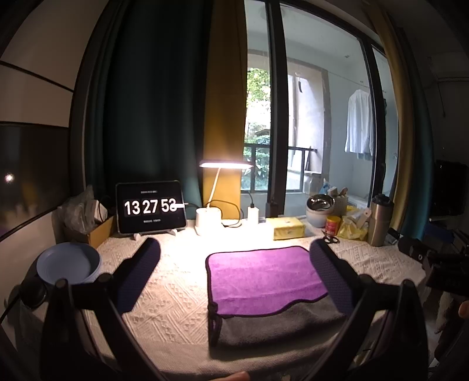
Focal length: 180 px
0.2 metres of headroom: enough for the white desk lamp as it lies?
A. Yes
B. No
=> A. Yes
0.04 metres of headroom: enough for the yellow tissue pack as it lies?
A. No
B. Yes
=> A. No
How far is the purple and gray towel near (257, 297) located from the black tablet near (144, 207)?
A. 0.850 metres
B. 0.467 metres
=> B. 0.467 metres
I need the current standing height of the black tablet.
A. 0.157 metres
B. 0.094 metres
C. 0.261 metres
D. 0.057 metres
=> A. 0.157 metres
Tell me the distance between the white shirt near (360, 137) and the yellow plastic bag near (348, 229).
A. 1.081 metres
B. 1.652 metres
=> B. 1.652 metres
